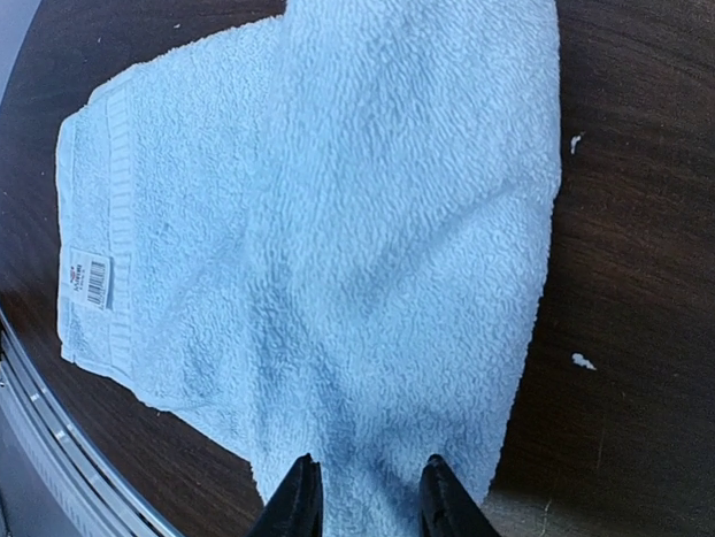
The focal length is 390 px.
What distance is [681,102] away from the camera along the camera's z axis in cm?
8.9

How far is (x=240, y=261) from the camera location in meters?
0.13

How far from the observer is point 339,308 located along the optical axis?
0.10m

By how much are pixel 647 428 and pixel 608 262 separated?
5.6cm

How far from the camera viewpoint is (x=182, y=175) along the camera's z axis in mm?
152

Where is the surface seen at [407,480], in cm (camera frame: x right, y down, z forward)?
(1.4, 5.9, 9.8)

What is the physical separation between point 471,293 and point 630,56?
101 millimetres

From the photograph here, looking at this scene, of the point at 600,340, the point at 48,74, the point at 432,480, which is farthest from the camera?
the point at 48,74

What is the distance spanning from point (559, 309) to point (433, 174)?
0.06 m

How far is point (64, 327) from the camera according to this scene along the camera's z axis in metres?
0.19

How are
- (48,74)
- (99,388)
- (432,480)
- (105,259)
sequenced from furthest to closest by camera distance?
(48,74), (99,388), (105,259), (432,480)

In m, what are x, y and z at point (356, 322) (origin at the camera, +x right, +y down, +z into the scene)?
(0.000, 0.015, 0.105)

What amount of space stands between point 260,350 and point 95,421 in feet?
0.64

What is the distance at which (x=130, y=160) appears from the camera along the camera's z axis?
161mm

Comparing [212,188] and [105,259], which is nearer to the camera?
[212,188]

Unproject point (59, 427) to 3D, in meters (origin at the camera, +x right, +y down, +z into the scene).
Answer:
(-0.250, 0.133, 0.242)

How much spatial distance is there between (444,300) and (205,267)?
9.3 cm

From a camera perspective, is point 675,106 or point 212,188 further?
point 212,188

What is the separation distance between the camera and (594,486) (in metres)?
0.10

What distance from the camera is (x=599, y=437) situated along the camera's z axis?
9.9 cm

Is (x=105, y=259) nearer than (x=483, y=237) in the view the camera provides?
No

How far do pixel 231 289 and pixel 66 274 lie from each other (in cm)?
14.5

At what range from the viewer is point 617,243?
10.0 centimetres
